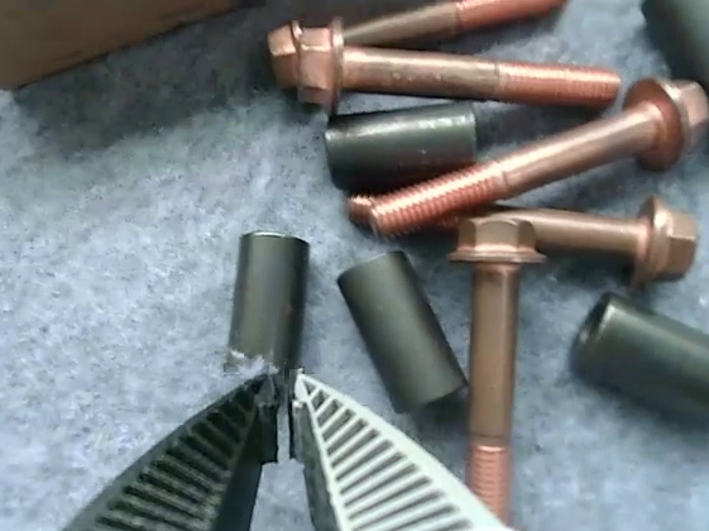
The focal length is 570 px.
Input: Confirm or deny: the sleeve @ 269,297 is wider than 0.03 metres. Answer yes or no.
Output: no
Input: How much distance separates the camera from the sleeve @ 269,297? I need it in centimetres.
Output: Close to 13.2 centimetres.
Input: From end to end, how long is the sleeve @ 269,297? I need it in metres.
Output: Approximately 0.029 metres.
